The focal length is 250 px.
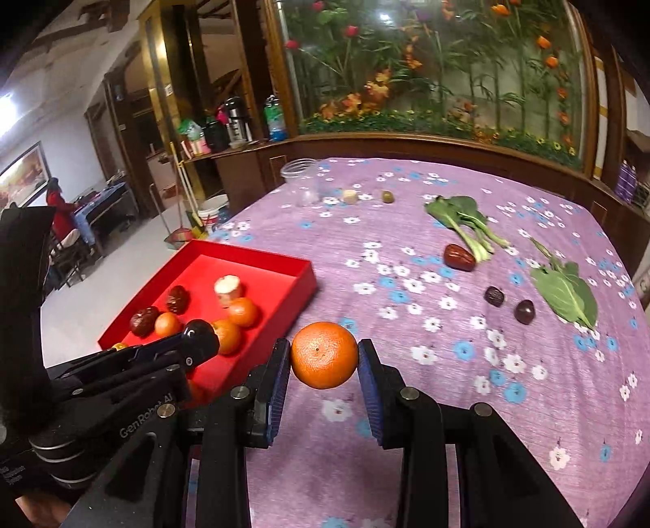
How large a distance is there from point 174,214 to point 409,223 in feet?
11.138

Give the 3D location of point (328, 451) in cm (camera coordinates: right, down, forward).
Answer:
(0.5, 13.6, 16.4)

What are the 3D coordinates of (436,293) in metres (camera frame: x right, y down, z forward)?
(0.135, 0.015, 0.272)

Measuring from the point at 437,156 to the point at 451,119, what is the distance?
239 mm

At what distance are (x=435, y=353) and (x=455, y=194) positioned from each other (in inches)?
15.90

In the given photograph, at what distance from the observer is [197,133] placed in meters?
1.512

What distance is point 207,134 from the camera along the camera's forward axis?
1413 millimetres

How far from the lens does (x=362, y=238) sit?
378 millimetres

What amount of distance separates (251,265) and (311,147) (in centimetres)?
129.8

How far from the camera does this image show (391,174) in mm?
575

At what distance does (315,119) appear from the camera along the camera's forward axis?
4.285 ft

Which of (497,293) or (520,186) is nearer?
(497,293)

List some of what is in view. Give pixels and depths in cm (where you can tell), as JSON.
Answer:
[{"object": "clear jar", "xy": [303, 178]}, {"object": "purple flowered cloth", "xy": [406, 243], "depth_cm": 35.3}]

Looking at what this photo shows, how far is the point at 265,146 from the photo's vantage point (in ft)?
4.492

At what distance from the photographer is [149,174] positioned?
2.807 m

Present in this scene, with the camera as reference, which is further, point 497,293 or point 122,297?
point 122,297

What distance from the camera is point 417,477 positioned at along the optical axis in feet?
0.134

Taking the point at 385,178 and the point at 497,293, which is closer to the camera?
the point at 497,293
